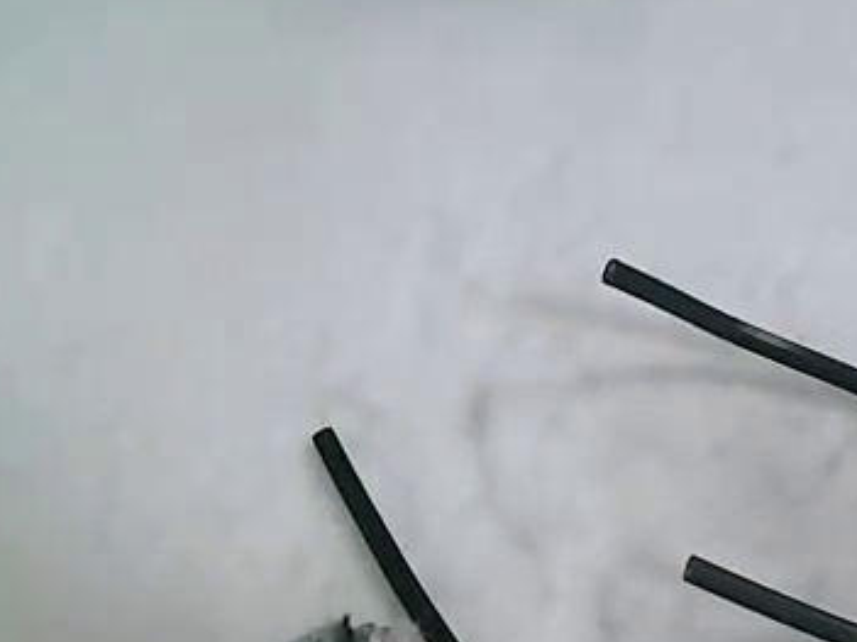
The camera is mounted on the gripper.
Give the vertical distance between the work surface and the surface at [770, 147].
0.000 meters

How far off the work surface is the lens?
0.208 meters

